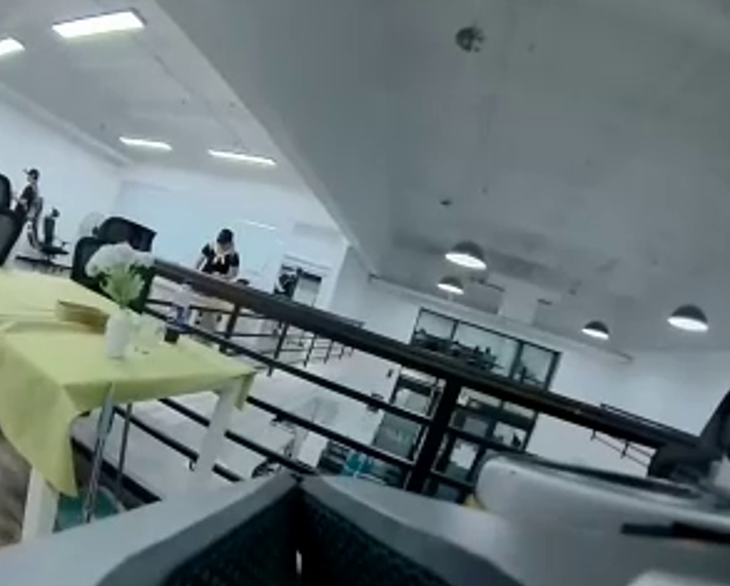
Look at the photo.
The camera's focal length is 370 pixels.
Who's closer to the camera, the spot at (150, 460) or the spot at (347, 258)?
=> The spot at (150, 460).
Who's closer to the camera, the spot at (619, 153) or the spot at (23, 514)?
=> The spot at (23, 514).
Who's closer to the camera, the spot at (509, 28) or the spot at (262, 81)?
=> The spot at (262, 81).
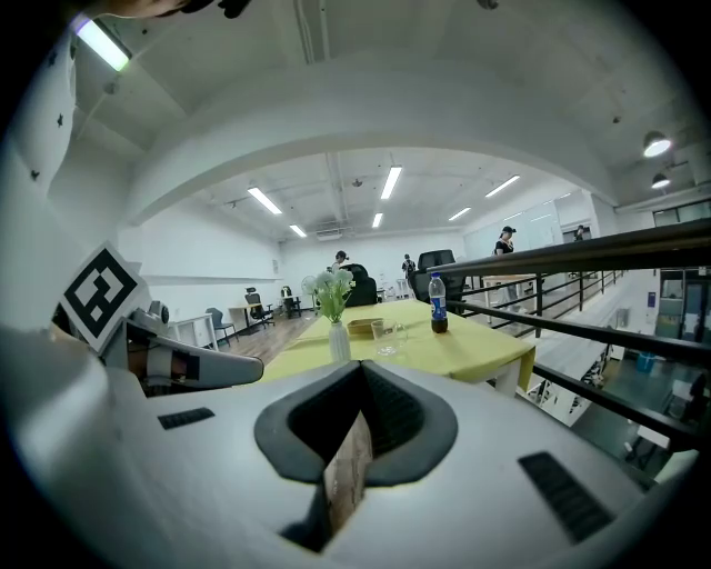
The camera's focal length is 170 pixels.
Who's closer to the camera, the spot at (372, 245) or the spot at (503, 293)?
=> The spot at (503, 293).
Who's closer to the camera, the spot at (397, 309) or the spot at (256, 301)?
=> The spot at (397, 309).
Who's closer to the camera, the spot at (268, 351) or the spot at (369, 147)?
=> The spot at (369, 147).
